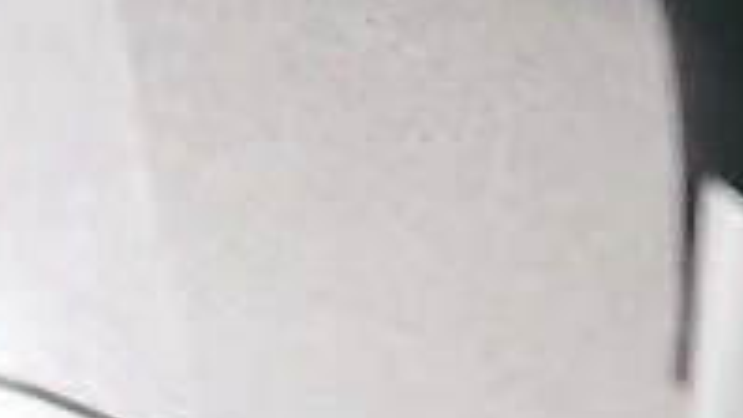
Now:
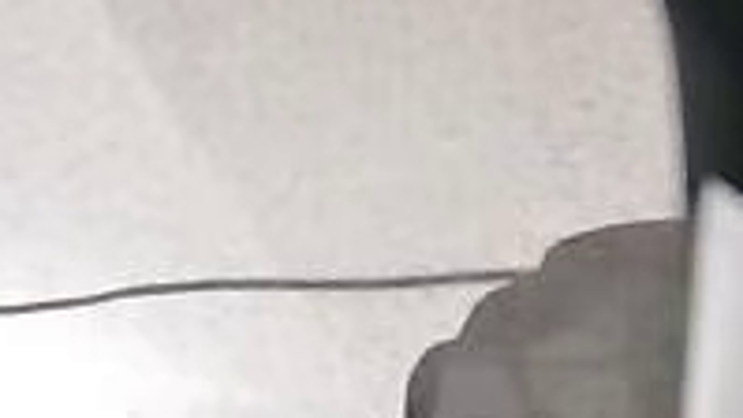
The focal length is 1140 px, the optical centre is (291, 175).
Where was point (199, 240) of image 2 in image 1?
[134, 330]
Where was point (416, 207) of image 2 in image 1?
[344, 379]
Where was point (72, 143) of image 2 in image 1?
[56, 194]
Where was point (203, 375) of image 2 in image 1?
out of view
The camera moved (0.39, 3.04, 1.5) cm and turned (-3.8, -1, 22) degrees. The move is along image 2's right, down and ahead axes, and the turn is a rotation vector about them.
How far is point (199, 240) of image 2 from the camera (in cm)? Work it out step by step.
In image 1: (134, 330)
Lens distortion: small
Corrected for the turn = (134, 330) rotated by (3.8, 1, -22) degrees = (209, 298)
Disparity in y = 298 - 240 = 58 px
Pixels from centre = 298 - 175 = 123 px
Depth = (focal length * move down - pixels from centre * move ahead) / disparity = (1140 * 3.04 - 123 * 1.5) / 58 = (3465.6 - 184.5) / 58 = 3281.1 / 58 = 56.6 cm
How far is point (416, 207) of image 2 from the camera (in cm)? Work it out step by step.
In image 1: (344, 379)
Lens distortion: small
Corrected for the turn = (344, 379) rotated by (3.8, 1, -22) degrees = (421, 266)
Disparity in y = 266 - 207 = 59 px
Pixels from centre = 266 - 175 = 91 px
Depth = (focal length * move down - pixels from centre * move ahead) / disparity = (1140 * 3.04 - 91 * 1.5) / 59 = (3465.6 - 136.5) / 59 = 3329.1 / 59 = 56.4 cm
